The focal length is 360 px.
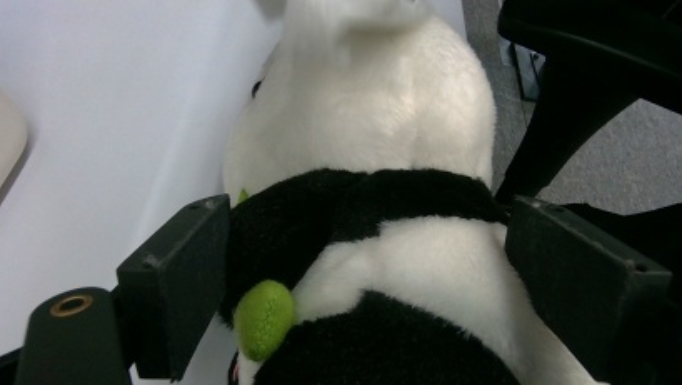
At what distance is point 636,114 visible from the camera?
1255 millimetres

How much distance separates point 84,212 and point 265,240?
184 mm

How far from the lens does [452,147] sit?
13.0cm

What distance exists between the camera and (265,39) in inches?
11.94

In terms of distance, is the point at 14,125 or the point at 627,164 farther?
the point at 627,164

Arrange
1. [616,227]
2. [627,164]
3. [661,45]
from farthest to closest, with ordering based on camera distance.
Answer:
[627,164]
[616,227]
[661,45]

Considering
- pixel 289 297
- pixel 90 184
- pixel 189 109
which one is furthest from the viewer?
pixel 189 109

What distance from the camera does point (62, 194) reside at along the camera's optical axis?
0.222 metres

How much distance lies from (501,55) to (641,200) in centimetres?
65.3

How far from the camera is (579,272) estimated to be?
0.074 meters

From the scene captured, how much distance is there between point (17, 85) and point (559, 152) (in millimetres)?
518

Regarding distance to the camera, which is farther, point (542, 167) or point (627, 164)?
point (627, 164)

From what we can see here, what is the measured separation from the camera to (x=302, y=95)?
0.139 metres

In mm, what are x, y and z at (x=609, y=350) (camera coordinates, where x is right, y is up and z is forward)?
(50, -29, 67)

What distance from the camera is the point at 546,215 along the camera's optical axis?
0.278 ft

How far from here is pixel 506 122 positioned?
117.1 cm

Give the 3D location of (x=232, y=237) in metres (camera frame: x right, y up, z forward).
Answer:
(-0.030, -0.012, 0.099)

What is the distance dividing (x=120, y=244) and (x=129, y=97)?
4.49 inches

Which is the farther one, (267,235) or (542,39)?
(542,39)

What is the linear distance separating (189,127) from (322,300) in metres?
0.199

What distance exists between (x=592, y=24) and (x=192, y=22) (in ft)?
1.125

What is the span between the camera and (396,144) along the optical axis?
13.0 centimetres

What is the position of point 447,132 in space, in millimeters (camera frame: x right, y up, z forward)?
(38, 21, 129)
